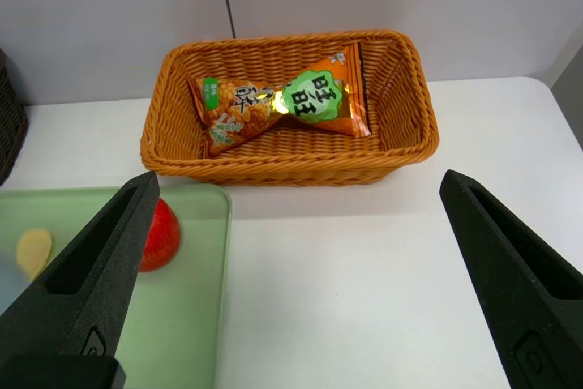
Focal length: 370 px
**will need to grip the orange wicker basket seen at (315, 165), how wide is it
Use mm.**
179 millimetres.

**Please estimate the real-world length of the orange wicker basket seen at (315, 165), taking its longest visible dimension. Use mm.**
293 millimetres.

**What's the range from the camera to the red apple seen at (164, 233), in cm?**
35.6 centimetres.

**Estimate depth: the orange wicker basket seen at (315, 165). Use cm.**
34.0 centimetres.

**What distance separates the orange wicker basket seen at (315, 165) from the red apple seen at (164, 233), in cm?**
15.9 centimetres.

